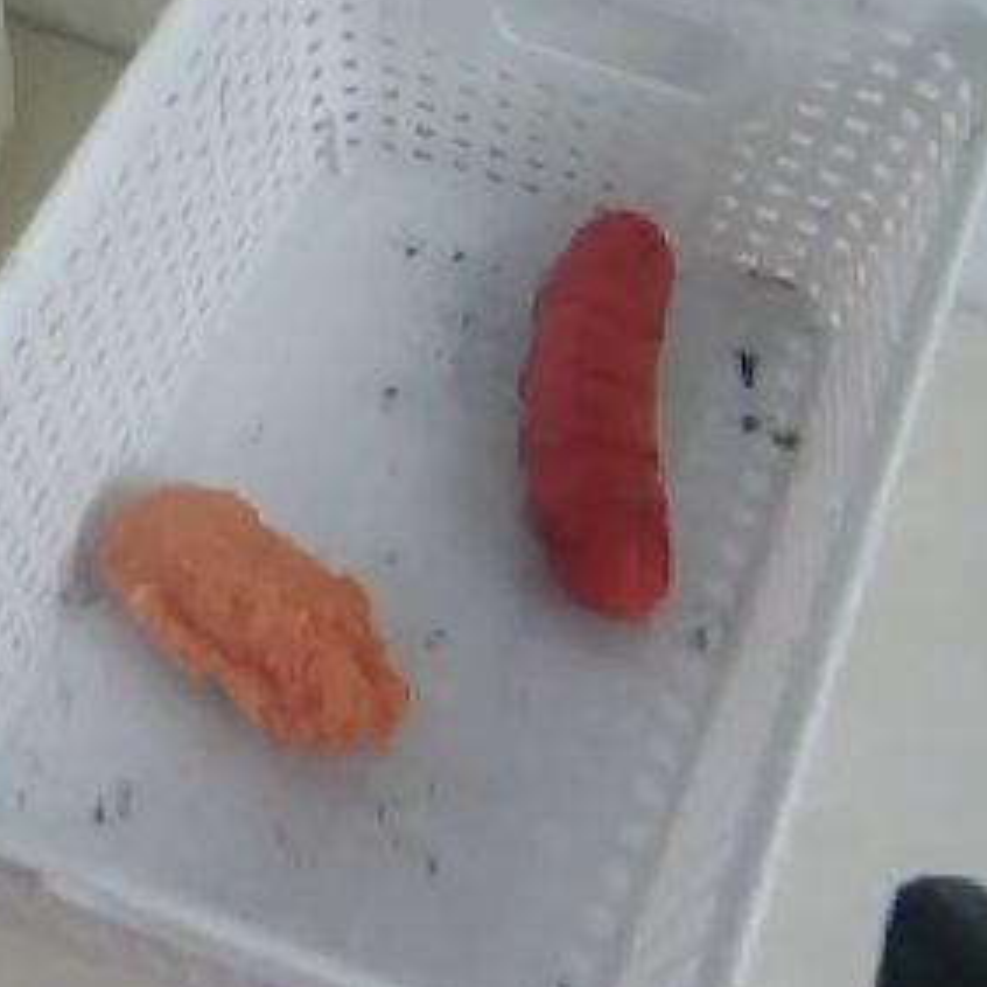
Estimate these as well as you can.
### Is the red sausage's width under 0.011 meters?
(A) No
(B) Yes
(A)

